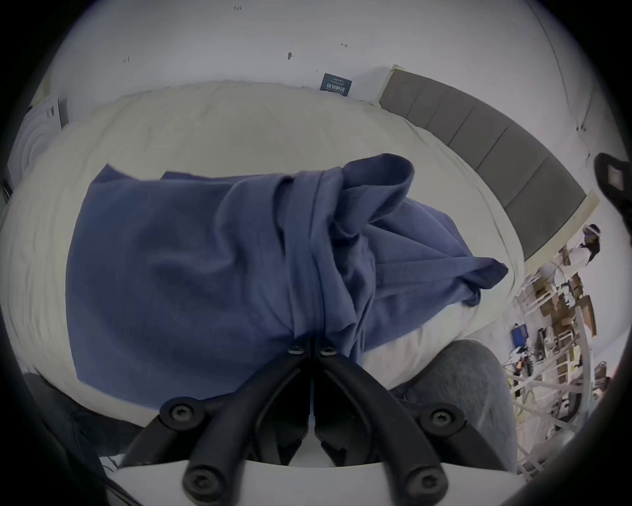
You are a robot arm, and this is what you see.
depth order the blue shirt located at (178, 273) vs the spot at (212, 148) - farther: The spot at (212, 148).
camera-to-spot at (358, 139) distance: 31 cm.
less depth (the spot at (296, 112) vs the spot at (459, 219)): The spot at (459, 219).
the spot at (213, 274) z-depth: 11 cm.
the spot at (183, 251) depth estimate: 11 cm.
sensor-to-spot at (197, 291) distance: 10 cm.
